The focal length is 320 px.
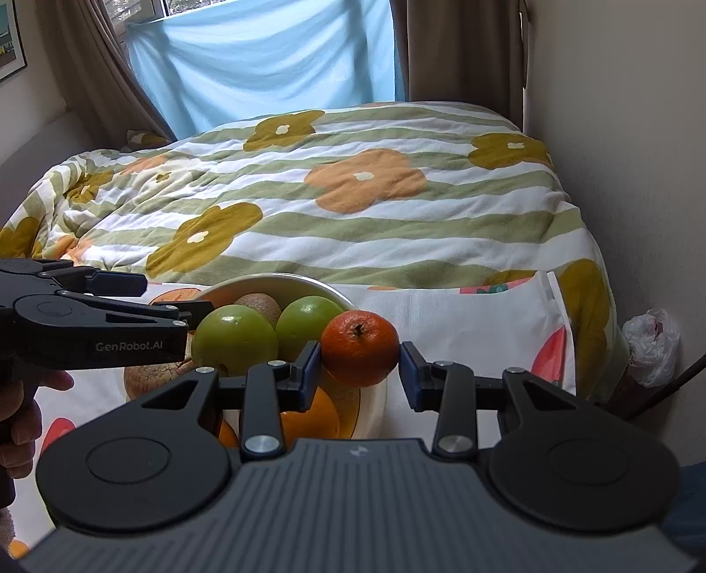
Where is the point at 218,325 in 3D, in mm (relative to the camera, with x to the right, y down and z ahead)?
(-80, 31, 177)

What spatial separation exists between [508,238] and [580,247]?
139 millimetres

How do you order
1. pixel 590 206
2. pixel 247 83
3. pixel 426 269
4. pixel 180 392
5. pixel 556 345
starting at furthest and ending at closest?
pixel 247 83 → pixel 590 206 → pixel 426 269 → pixel 556 345 → pixel 180 392

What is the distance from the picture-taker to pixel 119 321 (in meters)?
0.120

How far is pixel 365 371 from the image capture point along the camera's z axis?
128 mm

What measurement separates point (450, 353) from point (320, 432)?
119mm

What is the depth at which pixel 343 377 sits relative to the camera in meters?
0.131

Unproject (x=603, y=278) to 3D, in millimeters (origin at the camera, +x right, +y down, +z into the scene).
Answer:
(426, 12, 450)

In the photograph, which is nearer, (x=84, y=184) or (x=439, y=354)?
(x=439, y=354)

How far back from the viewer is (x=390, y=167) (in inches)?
31.11

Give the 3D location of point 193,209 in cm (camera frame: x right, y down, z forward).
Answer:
(-45.1, -17.2, 82.1)

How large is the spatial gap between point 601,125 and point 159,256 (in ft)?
3.804

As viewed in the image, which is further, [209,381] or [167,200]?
[167,200]

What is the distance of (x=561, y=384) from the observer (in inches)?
6.79

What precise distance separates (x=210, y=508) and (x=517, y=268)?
55.6cm

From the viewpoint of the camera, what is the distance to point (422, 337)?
0.821 feet

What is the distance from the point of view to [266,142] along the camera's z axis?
101.5 cm

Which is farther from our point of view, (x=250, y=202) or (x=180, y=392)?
(x=250, y=202)

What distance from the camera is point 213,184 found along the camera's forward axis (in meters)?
0.899

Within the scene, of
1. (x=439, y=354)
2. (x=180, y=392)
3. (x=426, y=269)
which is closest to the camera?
(x=180, y=392)

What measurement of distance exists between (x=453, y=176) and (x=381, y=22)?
3.021 ft

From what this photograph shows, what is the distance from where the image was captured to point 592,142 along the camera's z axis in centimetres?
67.7

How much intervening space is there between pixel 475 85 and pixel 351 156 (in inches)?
28.36
